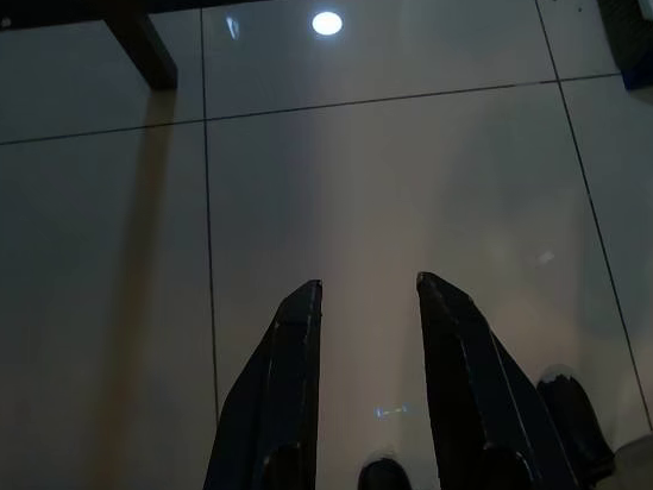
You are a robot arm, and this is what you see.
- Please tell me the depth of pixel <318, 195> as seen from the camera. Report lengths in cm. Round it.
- about 73 centimeters
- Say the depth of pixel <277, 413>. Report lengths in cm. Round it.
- about 7 centimeters
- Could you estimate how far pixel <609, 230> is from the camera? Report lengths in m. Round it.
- about 0.70 meters
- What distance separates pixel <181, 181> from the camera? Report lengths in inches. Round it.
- about 29 inches
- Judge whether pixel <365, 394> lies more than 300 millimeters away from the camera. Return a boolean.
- true
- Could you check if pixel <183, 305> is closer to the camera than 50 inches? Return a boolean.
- true
